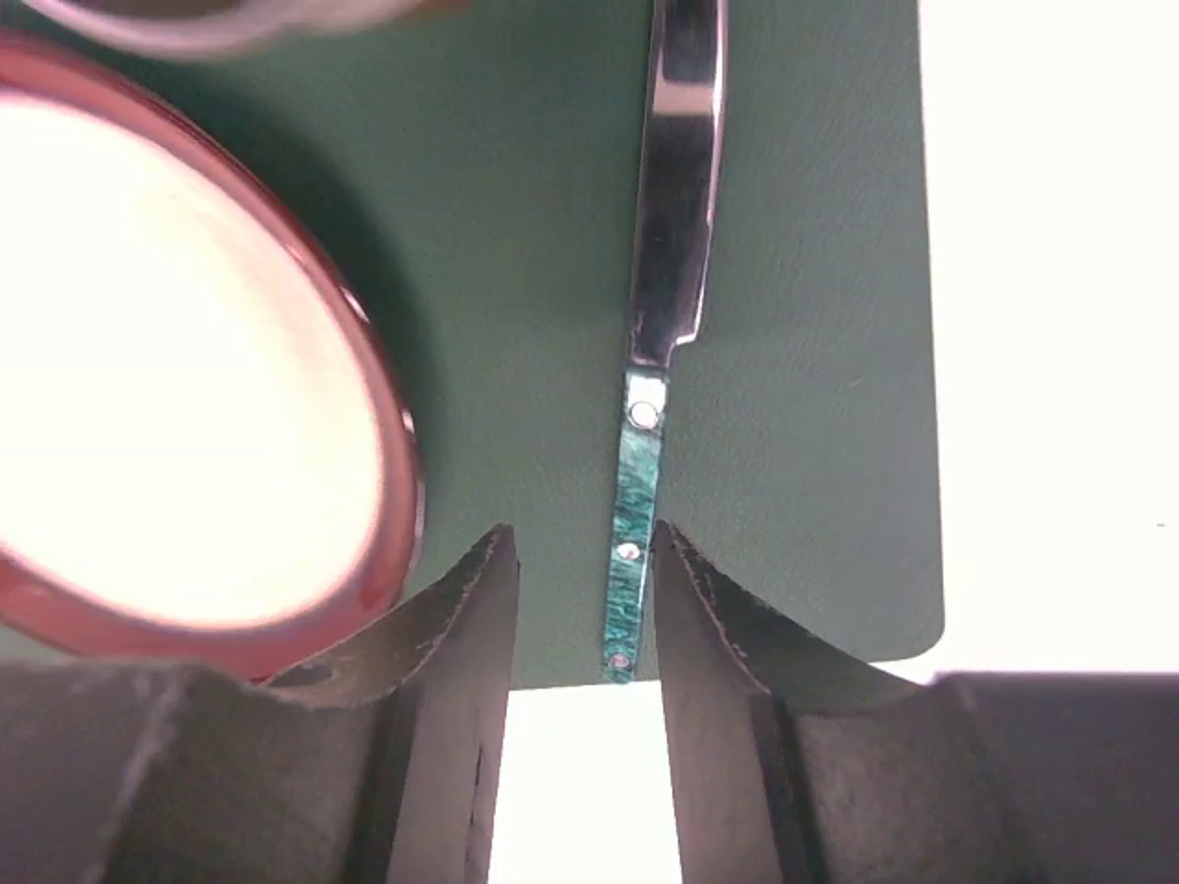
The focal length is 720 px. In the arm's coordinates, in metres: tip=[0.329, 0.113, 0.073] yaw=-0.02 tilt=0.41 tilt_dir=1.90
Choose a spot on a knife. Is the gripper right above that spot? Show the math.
Knife: at (689, 28)
Where the gripper would land: (616, 421)
Error right in the picture ≈ 0.014 m
Error up in the picture ≈ 0.093 m
Picture right, in the arm's axes = (cos(yaw), sin(yaw)) = (cos(-0.02), sin(-0.02)) = (1.000, -0.020)
Picture up, in the arm's axes = (-sin(yaw), cos(yaw)) = (0.020, 1.000)
Move = error right × picture right + error up × picture up = 0.014 × (1.000, -0.020) + 0.093 × (0.020, 1.000) = (0.016, 0.093) m
Target = tip + move = (0.329, 0.113) + (0.016, 0.093) = (0.345, 0.206) m
Length of the move = √(0.016² + 0.093²) = 0.094 m
Lined up (within 0.02 m)? 0.094 ≥ 0.02, so no
